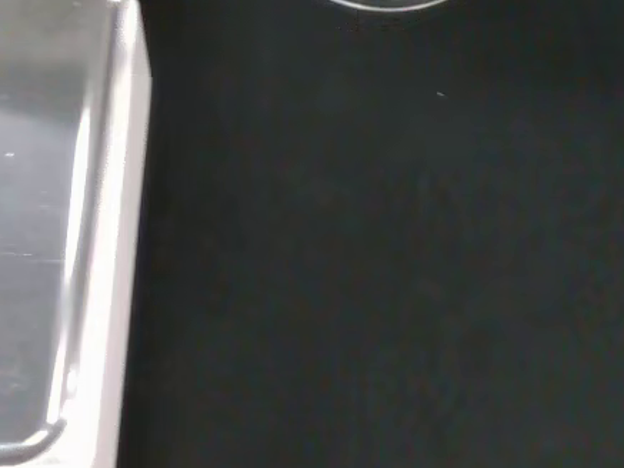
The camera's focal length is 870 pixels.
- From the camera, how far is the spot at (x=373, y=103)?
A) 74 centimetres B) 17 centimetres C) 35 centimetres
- C)
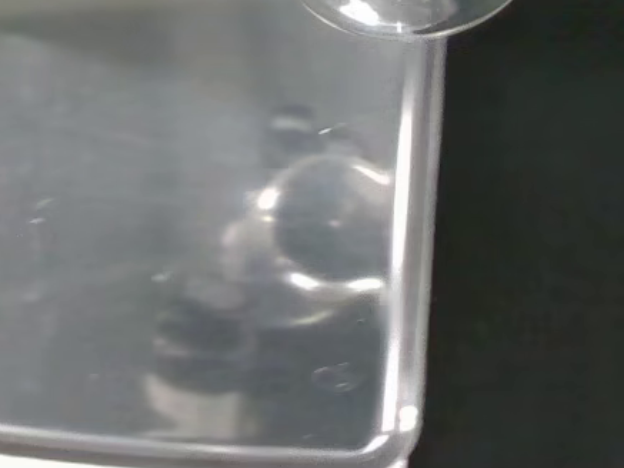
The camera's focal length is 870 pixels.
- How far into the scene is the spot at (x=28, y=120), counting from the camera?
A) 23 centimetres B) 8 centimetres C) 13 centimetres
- A)
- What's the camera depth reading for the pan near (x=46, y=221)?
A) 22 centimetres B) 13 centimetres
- A)
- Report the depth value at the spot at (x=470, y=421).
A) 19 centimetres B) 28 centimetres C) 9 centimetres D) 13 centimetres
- B)
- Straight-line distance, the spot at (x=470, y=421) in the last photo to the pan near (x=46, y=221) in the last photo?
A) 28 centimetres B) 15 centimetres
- B)
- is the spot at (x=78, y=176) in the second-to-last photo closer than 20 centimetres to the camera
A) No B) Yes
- A)
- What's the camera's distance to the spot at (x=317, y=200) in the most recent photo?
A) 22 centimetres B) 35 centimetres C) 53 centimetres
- A)
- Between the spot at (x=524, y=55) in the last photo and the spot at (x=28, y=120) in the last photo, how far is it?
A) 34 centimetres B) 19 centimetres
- B)
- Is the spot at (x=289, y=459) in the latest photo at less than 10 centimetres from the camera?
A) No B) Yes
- A)
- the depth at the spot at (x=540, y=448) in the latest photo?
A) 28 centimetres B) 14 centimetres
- A)
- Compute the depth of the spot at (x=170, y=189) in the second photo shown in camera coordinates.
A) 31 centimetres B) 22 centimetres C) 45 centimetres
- B)
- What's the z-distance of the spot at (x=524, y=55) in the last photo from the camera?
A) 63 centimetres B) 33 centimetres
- B)
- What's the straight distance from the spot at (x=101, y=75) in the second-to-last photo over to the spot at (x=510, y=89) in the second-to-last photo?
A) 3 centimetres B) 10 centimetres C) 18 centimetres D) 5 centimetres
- C)
